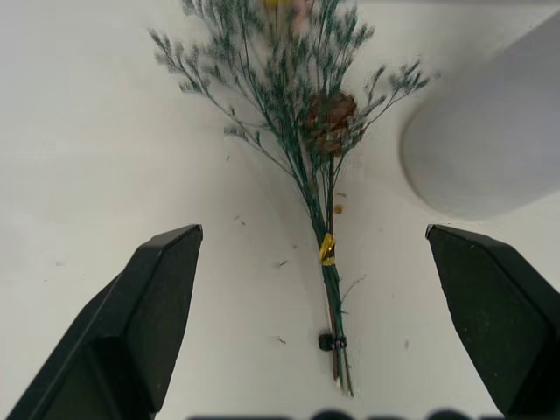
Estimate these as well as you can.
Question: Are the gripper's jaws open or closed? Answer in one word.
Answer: Open

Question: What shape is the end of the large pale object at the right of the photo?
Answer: Its end is rounded.

Question: How distant is the tied stems at (325,253) from the spot at (322,58) (inches)? Return JSON.
Answer: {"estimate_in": 4.7}

Question: How much distance separates the camera from the spot at (322,58) (inches)? Return JSON.
Answer: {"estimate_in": 8.4}

Question: Let me know whether the spot at (489,277) is farther from the camera than 7.4 in. Return JSON.
Answer: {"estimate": false}

Question: Please report how much more distance separates the camera from the tied stems at (325,253) than from the spot at (145,405). Report lengths in inches. Return JSON.
Answer: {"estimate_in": 5.0}

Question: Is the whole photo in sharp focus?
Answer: No, parts of it look soft or blurry, such as the dark shapes along the bottom edge.

